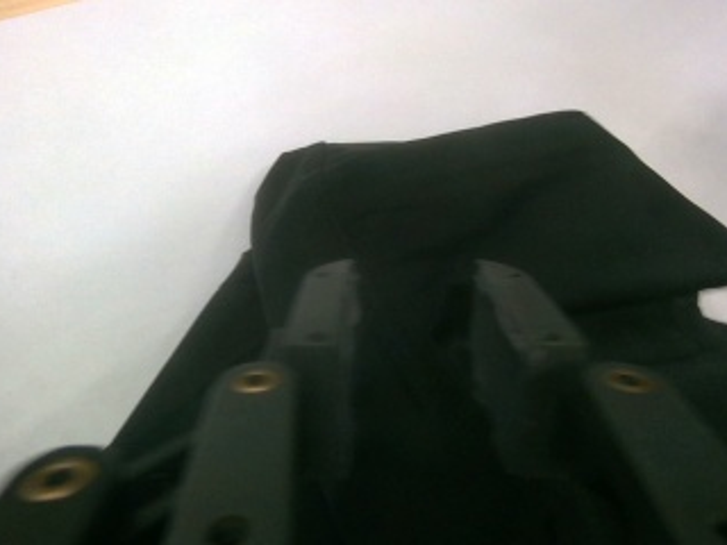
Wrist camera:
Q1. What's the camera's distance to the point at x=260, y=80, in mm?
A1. 261 mm

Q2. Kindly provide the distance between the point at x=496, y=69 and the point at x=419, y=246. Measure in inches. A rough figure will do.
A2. 6 in

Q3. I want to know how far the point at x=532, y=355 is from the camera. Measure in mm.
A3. 75 mm

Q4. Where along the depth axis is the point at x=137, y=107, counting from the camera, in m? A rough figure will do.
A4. 0.24 m

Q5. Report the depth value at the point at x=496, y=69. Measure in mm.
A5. 289 mm

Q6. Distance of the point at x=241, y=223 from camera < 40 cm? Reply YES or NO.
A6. YES

